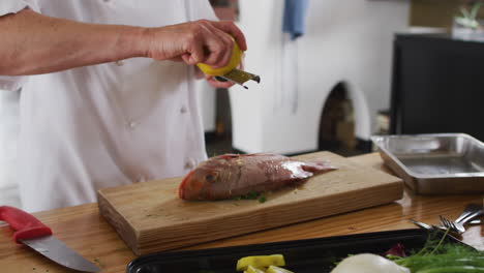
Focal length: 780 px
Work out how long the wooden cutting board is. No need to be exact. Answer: 15 in.
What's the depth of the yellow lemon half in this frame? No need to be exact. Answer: It's 40 in away.
